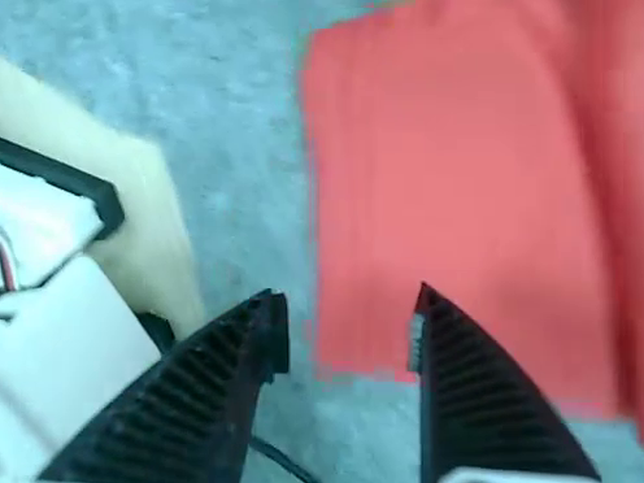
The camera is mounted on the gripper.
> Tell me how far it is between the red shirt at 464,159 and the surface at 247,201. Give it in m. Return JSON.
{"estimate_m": 0.062}
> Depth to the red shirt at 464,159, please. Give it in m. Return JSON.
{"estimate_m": 0.152}
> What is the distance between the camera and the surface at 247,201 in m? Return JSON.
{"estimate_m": 0.171}
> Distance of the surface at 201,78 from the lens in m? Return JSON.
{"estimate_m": 0.153}
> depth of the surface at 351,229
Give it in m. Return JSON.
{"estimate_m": 0.170}
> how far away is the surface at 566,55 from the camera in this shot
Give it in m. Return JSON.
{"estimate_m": 0.132}
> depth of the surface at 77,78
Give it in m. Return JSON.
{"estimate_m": 0.161}
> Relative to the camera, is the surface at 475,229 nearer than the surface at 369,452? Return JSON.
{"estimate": true}
